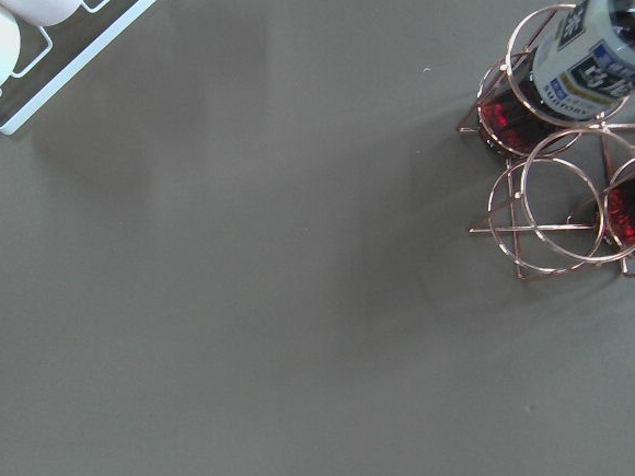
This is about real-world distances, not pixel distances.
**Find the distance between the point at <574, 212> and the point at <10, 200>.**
about 47.6 cm

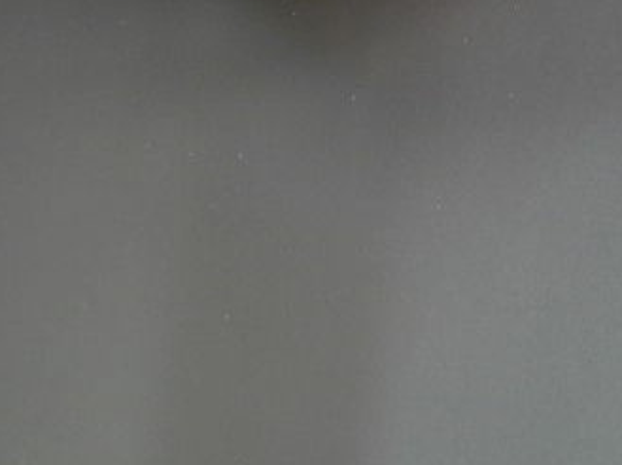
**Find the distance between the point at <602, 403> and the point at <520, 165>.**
about 10.2 cm

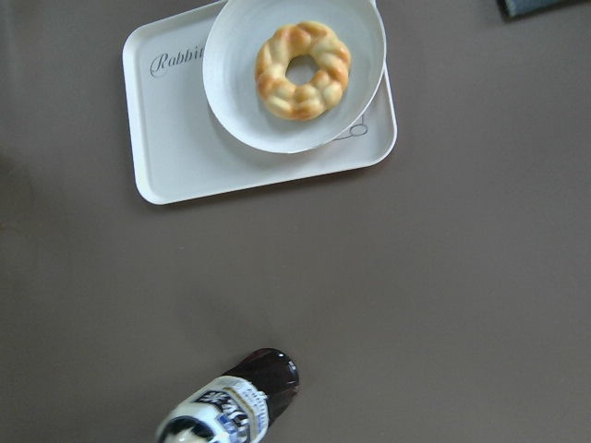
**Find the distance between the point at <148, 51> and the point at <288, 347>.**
about 39.3 cm

